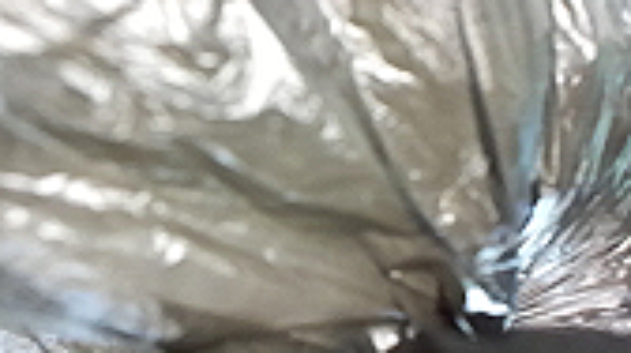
Q1. depth from camera for pixel <5, 76>
Use cm.
A1. Looking through the camera, pixel <5, 76> is about 12.3 centimetres away.

Q2. Is pixel <28, 80> more in the foreground than pixel <584, 276>? Return a boolean.
A2. true

Q3. distance from camera to pixel <20, 107>? Use cm.
A3. Relative to the camera, pixel <20, 107> sits at a depth of 9.8 centimetres.

Q4. What depth does the camera see pixel <88, 163> at? Use cm.
A4. From the look of it, pixel <88, 163> is 9.3 centimetres from the camera.

Q5. Given 20 centimetres, is pixel <595, 257> nearer the camera than that? Return a boolean.
A5. true

Q6. depth from camera for pixel <418, 279>
Use cm.
A6. From the lens, pixel <418, 279> is about 13.9 centimetres away.

Q7. Estimate, in the real 3D scene, the distance from pixel <20, 107> to pixel <418, 279>. Use cm.
A7. distance from pixel <20, 107> to pixel <418, 279> is roughly 14.7 centimetres

Q8. I need the actual distance from pixel <28, 80> to pixel <584, 276>, not the on-screen one. Use cm.
A8. Taking depth into account, pixel <28, 80> and pixel <584, 276> are 21.5 centimetres apart.

